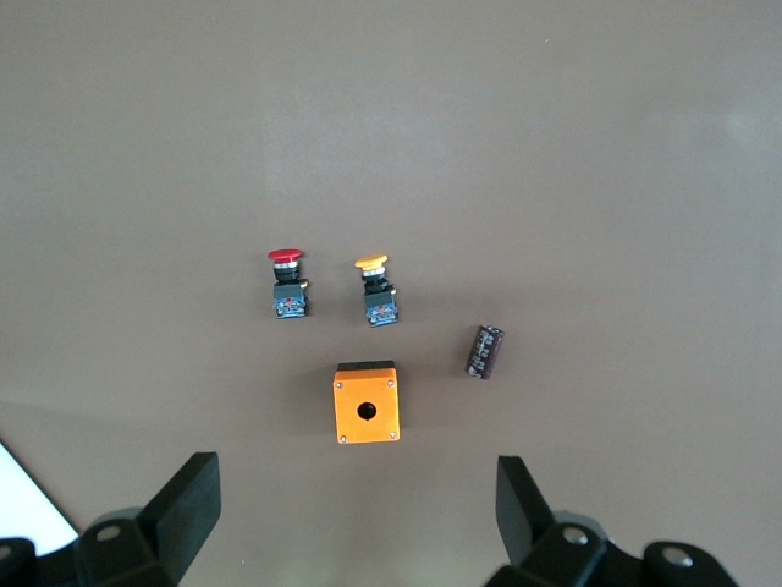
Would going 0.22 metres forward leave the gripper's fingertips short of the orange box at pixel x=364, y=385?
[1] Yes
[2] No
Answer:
1
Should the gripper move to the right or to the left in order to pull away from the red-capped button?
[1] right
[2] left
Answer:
1
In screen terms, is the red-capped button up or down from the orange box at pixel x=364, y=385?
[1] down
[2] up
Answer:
2
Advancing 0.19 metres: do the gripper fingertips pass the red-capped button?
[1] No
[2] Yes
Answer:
1
